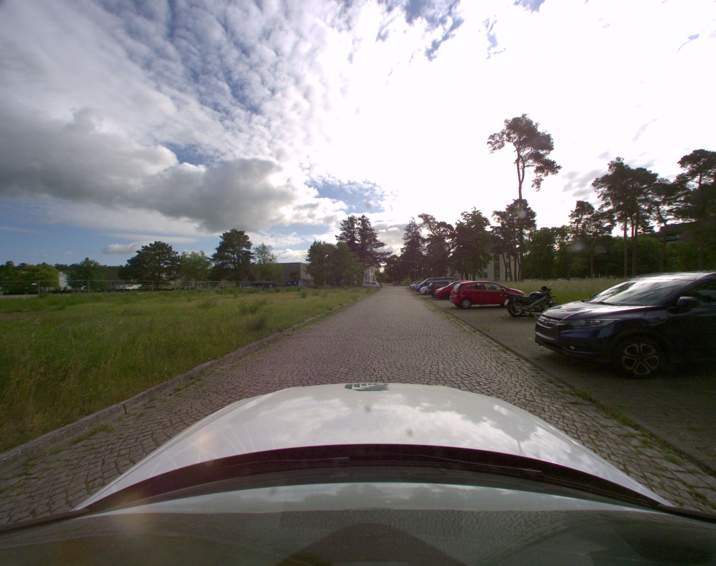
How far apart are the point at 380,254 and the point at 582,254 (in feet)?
176

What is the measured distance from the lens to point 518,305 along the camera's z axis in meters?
10.6

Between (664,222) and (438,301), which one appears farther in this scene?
(664,222)

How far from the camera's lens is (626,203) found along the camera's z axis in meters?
41.1

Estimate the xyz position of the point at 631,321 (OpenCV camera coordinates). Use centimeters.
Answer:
(412, 61, 411)

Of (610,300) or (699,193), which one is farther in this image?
(699,193)

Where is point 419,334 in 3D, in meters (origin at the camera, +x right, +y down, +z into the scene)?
(1.54, 1.45, 7.35)

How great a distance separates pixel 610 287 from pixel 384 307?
426 inches

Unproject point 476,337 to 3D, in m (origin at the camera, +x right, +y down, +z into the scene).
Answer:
(3.12, 1.51, 7.35)

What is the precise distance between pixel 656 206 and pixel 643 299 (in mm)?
60590

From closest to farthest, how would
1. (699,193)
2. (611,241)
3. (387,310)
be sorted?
(387,310) < (699,193) < (611,241)

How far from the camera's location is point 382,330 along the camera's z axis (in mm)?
8127

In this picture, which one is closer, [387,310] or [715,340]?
[715,340]

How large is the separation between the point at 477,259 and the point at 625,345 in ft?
214

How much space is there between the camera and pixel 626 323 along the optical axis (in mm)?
4088

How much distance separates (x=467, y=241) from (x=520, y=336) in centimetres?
6227

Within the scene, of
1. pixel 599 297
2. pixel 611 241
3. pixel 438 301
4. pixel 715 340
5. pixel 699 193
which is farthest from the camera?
pixel 611 241

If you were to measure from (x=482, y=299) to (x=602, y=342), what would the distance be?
10.5m

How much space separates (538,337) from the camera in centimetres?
544

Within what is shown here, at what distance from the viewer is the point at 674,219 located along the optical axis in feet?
164

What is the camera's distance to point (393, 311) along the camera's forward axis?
1311 centimetres

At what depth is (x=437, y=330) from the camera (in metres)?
7.87

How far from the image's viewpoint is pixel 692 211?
40.0 meters
